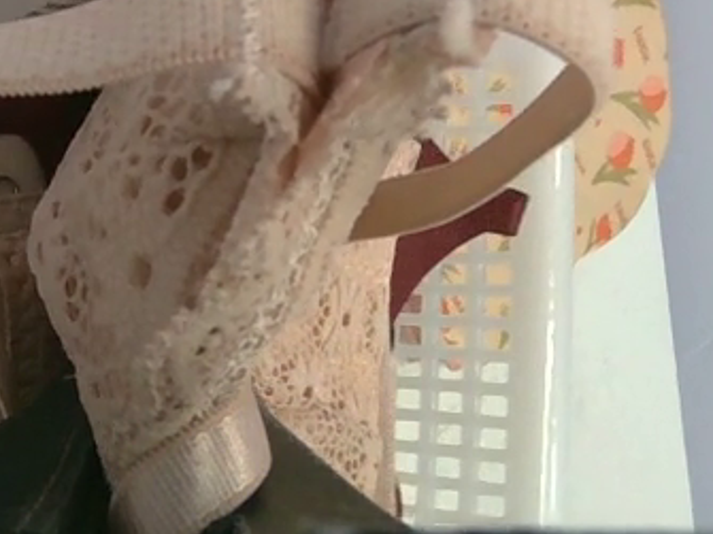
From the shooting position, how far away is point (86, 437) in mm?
95

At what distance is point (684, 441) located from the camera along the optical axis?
0.774 meters

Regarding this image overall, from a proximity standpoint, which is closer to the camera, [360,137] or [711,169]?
[360,137]

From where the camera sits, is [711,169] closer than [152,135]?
No

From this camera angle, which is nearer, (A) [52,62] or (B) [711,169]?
(A) [52,62]

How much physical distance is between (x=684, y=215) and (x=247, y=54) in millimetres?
724

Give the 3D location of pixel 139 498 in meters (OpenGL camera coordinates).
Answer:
(-0.020, -0.021, -0.081)

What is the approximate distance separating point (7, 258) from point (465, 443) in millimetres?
215

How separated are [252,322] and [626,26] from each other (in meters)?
0.517

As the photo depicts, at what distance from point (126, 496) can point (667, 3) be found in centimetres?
70.7

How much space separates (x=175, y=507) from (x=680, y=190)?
28.26 inches

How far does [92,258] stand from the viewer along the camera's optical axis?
0.084 metres

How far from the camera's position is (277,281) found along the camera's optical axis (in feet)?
0.252

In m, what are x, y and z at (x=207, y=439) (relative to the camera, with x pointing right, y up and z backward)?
(-0.013, -0.015, -0.080)

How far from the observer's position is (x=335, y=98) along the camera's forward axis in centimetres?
7.3

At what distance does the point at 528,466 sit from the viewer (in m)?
0.297

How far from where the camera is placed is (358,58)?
0.237 ft

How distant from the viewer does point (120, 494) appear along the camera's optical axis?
83mm

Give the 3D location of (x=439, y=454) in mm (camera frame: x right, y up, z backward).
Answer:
(24, -58, -297)

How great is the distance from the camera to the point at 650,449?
0.685 meters
